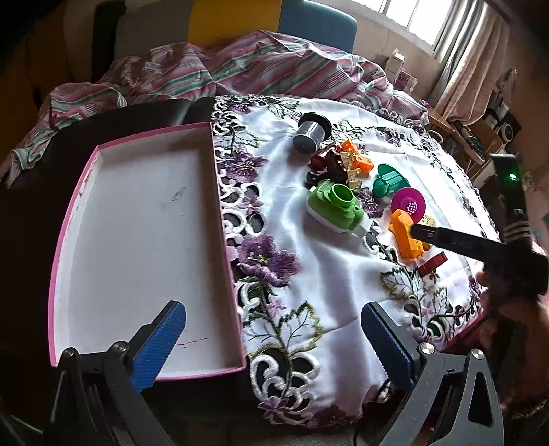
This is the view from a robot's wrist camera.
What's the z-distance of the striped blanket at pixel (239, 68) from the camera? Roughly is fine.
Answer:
50 cm.
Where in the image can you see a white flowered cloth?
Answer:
(329, 274)
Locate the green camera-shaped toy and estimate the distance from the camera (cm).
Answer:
(334, 206), 22 cm
